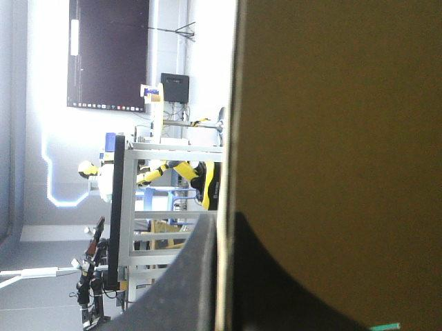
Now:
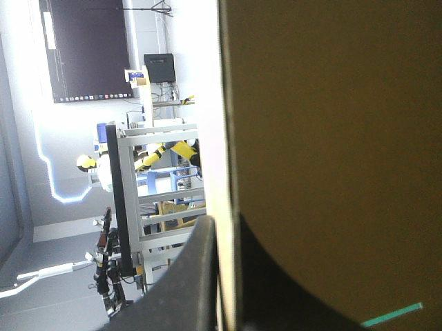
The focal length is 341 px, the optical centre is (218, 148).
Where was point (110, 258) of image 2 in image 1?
[96, 268]
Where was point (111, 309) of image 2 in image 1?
[87, 323]
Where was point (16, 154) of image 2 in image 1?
[21, 151]
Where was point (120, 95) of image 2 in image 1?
[132, 108]
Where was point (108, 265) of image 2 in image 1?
[93, 276]
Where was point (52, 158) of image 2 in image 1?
[54, 160]
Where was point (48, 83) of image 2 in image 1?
[64, 87]
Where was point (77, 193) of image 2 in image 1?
[73, 198]
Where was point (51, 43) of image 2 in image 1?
[74, 49]
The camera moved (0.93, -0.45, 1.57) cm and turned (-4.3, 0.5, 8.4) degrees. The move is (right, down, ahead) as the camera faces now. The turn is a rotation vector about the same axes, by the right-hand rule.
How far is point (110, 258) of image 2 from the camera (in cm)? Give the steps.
Match in image 1: (96, 268)
Lens distortion: small
Corrected for the turn = (96, 268) rotated by (4.3, -0.5, -8.4) degrees = (112, 257)
Disparity in x = 112 - 110 = 2 px, too small to triangulate
Depth ~ 196.7 cm
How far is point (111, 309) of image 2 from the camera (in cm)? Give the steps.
Match in image 1: (87, 323)
Lens distortion: small
Corrected for the turn = (87, 323) rotated by (4.3, -0.5, -8.4) degrees = (113, 309)
Disparity in x = 113 - 111 = 2 px, too small to triangulate
Depth ~ 192.5 cm
